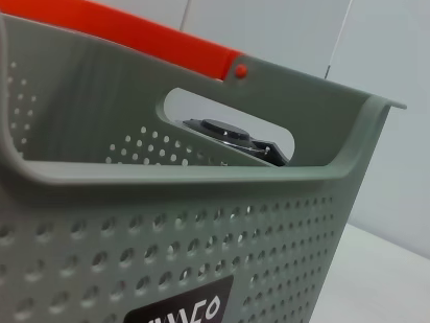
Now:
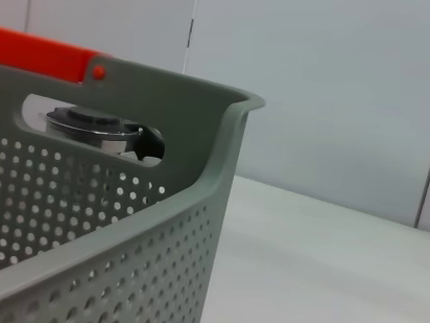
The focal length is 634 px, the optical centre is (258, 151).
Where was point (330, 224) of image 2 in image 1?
out of view
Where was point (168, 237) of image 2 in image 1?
[293, 210]
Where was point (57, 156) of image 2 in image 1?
[189, 149]
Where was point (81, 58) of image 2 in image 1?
[227, 56]
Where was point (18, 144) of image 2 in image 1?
[155, 134]
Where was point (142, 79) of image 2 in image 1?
[281, 80]
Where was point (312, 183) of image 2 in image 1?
out of view
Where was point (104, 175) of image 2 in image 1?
hidden
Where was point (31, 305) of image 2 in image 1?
[160, 217]
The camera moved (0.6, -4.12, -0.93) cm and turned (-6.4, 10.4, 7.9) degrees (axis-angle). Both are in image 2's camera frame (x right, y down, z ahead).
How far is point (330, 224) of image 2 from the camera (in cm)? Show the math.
Match in image 1: out of view, so can't triangulate
Depth by eye ≈ 78.4 cm
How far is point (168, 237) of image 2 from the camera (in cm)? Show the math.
Match in image 1: (293, 210)
Lens distortion: small
Without the rotation = (293, 210) rotated by (6.4, -10.4, -7.9) degrees = (181, 142)
Disparity in y = 142 − 237 = -95 px
Pixels from centre = 142 − 151 = -9 px
Depth = (focal length × move down − pixels from centre × move ahead) / disparity = (634 × (-4.12) − (-9) × (-0.93)) / (-95) = (-2612.08 − 8.37) / (-95) = -2620.45 / (-95) = 27.6 cm
